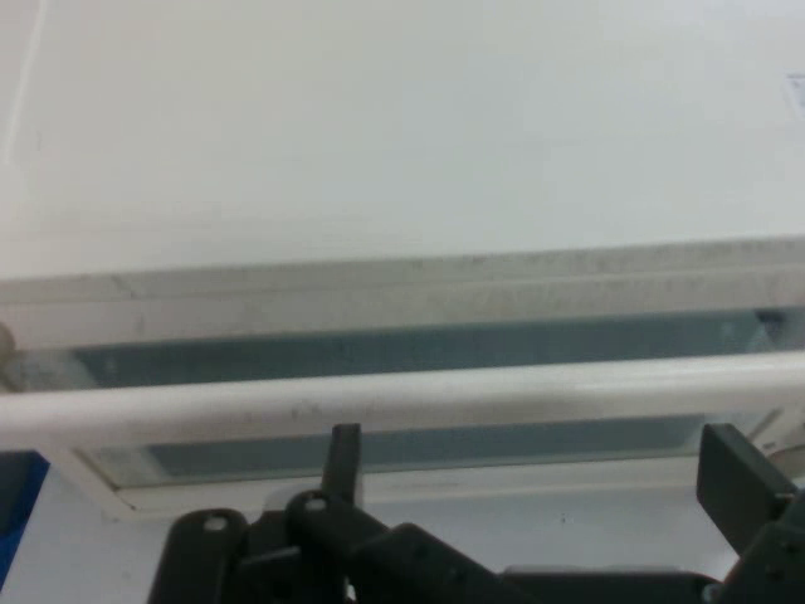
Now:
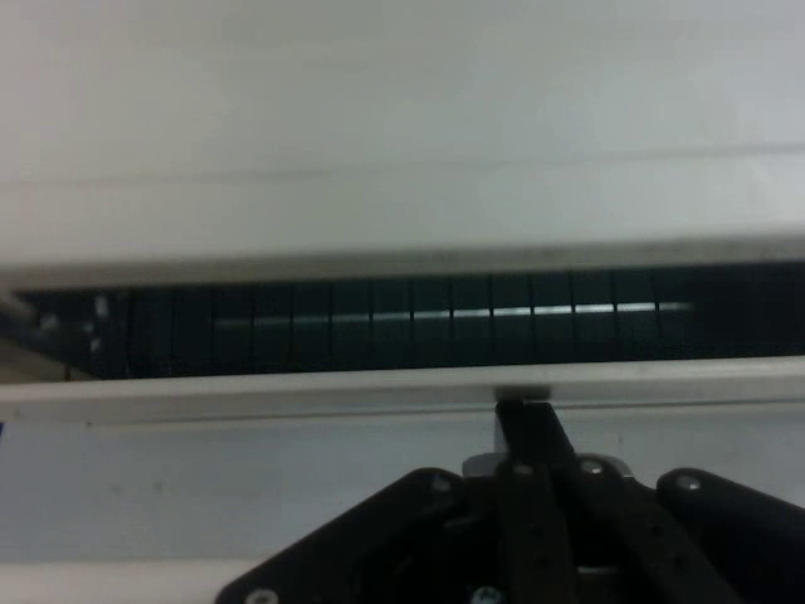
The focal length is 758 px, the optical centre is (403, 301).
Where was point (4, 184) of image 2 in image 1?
[154, 227]
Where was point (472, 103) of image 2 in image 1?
[435, 183]
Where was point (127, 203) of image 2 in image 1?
[230, 236]
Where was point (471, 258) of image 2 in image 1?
[437, 267]
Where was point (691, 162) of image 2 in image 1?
[562, 212]
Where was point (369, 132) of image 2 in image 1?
[375, 198]
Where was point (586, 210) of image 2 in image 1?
[504, 237]
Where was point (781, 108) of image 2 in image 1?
[612, 184]
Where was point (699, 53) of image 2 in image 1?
[564, 157]
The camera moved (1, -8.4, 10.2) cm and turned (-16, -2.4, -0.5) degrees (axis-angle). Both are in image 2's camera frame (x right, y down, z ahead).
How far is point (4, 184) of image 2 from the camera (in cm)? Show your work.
Same point in image 1: (154, 227)
Lens distortion: small
Corrected for the turn = (154, 227) rotated by (16, 2.4, 0.5) degrees = (174, 2)
Parallax in y = 2 − 184 = -182 px
Pixels from centre = 2 − 301 = -299 px
Depth = (focal length × move down − pixels from centre × move ahead) / parallax = (758 × (-8.4) − (-299) × 10.2) / (-182) = (-6367.2 − (-3049.8)) / (-182) = -3317.4 / (-182) = 18.2 cm
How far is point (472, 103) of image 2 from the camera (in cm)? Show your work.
Same point in image 1: (435, 183)
Lens distortion: small
Corrected for the turn = (435, 183) rotated by (16, 2.4, 0.5) degrees = (473, -50)
Parallax in y = -50 − 103 = -153 px
Pixels from centre = -50 − 301 = -351 px
Depth = (focal length × move down − pixels from centre × move ahead) / parallax = (758 × (-8.4) − (-351) × 10.2) / (-153) = (-6367.2 − (-3580.2)) / (-153) = -2787 / (-153) = 18.2 cm
